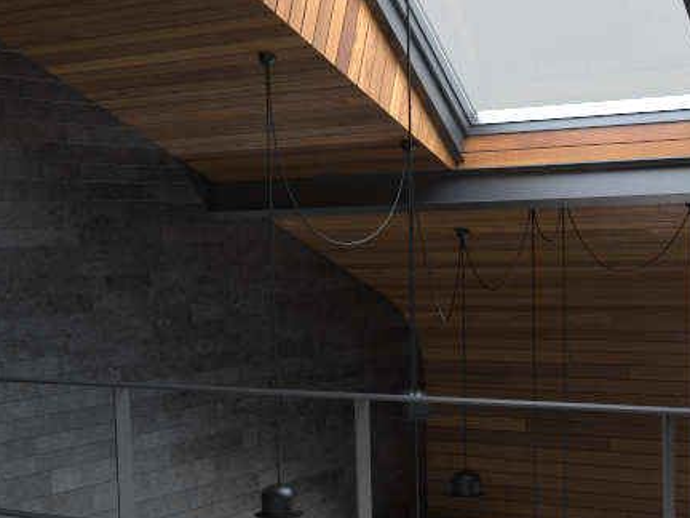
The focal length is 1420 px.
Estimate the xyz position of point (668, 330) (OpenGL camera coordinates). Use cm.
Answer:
(185, -41, -819)

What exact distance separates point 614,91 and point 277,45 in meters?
1.54

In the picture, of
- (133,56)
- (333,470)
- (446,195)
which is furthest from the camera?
(333,470)

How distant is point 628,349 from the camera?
8427 mm

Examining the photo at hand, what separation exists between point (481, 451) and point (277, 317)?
197cm

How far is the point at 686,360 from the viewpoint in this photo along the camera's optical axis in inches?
326

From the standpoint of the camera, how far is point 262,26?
556 centimetres

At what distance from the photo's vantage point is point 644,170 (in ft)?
20.2

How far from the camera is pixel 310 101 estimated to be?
6.16 m

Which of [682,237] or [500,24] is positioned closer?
[500,24]

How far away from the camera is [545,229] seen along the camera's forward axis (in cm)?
717

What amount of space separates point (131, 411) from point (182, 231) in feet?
3.17

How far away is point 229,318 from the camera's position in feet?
24.4

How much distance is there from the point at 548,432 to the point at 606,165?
9.61 ft

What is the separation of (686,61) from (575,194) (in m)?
0.73

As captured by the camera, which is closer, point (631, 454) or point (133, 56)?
point (133, 56)

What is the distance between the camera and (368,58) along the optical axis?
236 inches

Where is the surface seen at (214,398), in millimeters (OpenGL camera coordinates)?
(-678, -727, -7324)

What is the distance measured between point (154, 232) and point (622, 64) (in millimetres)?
2360

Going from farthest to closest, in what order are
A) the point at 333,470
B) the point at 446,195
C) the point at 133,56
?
the point at 333,470
the point at 446,195
the point at 133,56

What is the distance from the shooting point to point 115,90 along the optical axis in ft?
21.0

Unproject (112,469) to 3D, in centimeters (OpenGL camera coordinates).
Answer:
(-110, -100, -664)

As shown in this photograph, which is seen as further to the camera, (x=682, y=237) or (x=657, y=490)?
(x=657, y=490)
